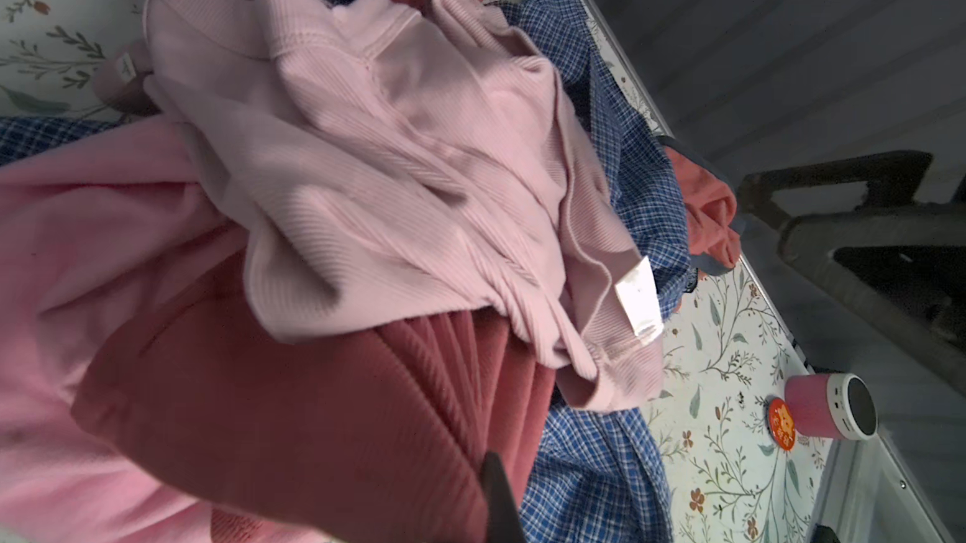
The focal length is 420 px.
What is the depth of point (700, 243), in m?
0.371
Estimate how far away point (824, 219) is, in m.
0.139
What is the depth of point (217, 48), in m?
0.201
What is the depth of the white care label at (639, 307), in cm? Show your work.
Real size ≈ 4.0 cm
Edges: (631, 270), (648, 342)
Apparent size = √((648 - 631)² + (342 - 270)²) = 74 px
Depth = focal length · real size / apparent size = 420 · 4.0 / 74 = 22.7 cm
